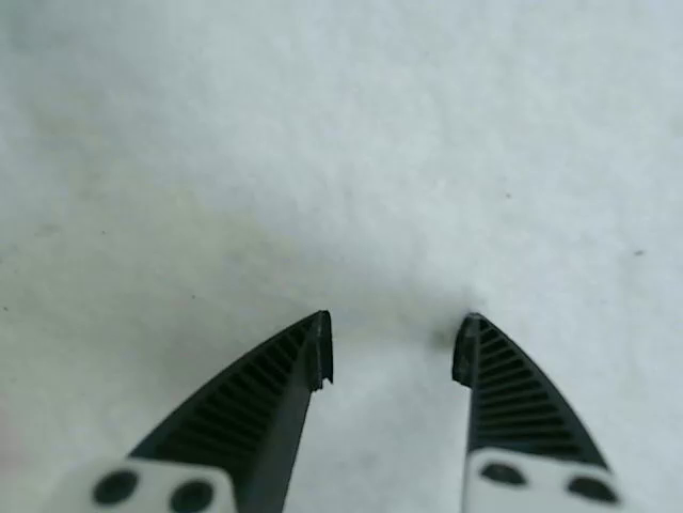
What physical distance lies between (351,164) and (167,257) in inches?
1.99

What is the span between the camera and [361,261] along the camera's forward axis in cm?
11.5

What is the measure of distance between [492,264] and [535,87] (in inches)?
1.57

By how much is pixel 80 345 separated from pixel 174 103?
0.225ft

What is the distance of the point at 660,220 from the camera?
109mm

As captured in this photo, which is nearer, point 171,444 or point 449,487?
point 171,444

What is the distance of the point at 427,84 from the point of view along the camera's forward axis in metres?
0.10

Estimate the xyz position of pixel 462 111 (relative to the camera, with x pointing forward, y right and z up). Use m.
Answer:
(0.104, 0.024, 0.031)

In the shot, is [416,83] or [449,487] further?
[449,487]

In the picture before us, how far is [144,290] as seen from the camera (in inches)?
4.75

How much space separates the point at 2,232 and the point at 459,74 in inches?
4.49

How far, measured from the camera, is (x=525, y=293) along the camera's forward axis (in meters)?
0.12

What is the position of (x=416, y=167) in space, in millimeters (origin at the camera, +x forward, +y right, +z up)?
(108, 14, 20)

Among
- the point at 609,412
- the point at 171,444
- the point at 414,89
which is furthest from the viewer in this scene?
the point at 609,412

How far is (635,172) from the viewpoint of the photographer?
10.6 cm

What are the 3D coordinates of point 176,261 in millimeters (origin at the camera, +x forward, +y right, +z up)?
(118, -43, -1)

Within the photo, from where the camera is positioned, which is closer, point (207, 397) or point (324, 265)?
point (207, 397)

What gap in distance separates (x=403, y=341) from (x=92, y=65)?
0.312 ft

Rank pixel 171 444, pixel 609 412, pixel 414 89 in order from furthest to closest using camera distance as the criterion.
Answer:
pixel 609 412, pixel 414 89, pixel 171 444

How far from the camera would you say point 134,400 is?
0.429 ft

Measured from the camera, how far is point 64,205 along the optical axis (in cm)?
11.5

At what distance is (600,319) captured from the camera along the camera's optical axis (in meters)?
0.12

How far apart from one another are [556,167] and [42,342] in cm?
13.5
